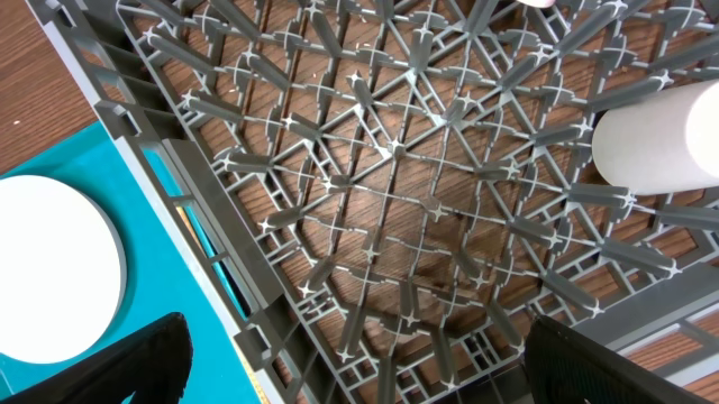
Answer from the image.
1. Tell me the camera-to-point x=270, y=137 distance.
12.7 inches or so.
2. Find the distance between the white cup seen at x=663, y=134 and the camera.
8.5 inches from the camera.
